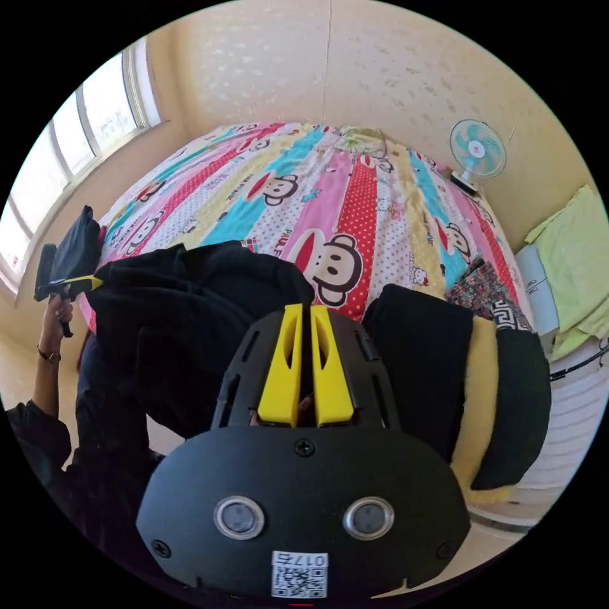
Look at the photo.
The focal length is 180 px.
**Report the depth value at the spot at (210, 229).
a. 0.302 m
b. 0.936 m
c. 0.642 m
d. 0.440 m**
d.

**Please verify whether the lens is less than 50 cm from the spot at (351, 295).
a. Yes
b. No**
a.

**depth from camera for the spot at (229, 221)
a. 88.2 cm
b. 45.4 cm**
b.

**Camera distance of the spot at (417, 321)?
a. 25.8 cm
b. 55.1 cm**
a.

